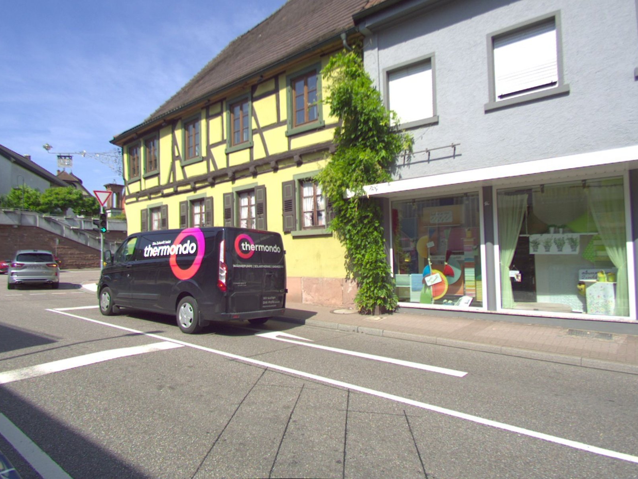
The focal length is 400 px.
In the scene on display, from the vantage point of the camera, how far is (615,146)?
6220 mm

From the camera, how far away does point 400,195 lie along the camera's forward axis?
9284 millimetres

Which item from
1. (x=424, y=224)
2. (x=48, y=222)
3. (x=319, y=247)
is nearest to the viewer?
(x=424, y=224)

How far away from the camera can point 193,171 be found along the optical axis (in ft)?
45.0

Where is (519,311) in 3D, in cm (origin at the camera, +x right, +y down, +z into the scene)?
(377, 132, 782)

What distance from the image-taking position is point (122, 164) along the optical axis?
17651 millimetres

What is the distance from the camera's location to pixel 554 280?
828 cm

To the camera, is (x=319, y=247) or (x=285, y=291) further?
(x=319, y=247)

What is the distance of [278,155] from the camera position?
36.7 ft

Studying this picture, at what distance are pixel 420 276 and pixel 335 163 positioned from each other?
3.29 meters

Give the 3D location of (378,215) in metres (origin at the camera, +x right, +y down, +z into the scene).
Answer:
(1.32, -0.52, 9.09)

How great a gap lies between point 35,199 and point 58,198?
6.21m

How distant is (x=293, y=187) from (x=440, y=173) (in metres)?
4.37

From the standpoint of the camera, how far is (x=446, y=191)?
866 cm

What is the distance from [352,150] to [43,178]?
5519cm

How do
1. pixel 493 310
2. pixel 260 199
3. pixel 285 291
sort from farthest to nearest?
pixel 260 199 > pixel 493 310 > pixel 285 291

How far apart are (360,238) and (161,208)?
1000cm

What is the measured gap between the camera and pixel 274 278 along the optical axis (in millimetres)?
6909

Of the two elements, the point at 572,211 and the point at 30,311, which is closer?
the point at 572,211

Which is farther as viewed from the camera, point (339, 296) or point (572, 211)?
point (339, 296)

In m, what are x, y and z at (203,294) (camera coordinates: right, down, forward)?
(-2.14, 0.99, 7.27)

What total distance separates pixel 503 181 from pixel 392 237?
2.52 m

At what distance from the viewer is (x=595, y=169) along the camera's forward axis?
23.6 ft
